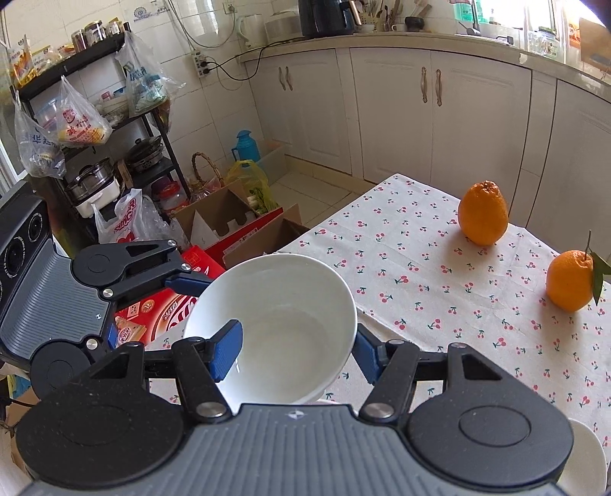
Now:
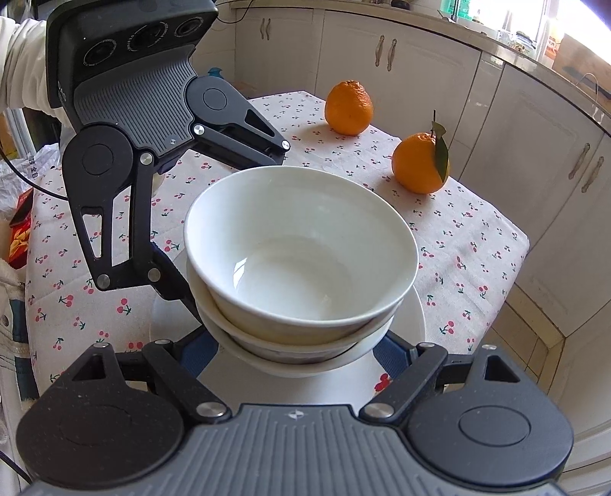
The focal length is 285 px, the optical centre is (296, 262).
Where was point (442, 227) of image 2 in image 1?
[591, 342]
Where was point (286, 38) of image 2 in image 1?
[312, 86]
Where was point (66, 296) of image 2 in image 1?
out of view
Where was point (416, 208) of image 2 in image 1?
[572, 330]
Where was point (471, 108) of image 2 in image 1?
[533, 133]
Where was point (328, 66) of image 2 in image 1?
[370, 109]
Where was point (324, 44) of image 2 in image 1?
[359, 85]
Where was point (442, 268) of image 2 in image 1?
[599, 390]
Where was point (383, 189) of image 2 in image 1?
[546, 319]
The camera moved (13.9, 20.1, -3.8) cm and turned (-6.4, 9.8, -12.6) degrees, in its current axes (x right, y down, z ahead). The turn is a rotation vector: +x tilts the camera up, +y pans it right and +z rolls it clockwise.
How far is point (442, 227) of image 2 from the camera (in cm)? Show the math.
In image 1: (591, 342)
Lens distortion: too large to triangulate
Estimated depth ≈ 31.9 cm
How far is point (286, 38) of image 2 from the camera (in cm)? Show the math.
In image 1: (312, 86)
Lens distortion: too large to triangulate
Estimated depth ≈ 118.8 cm
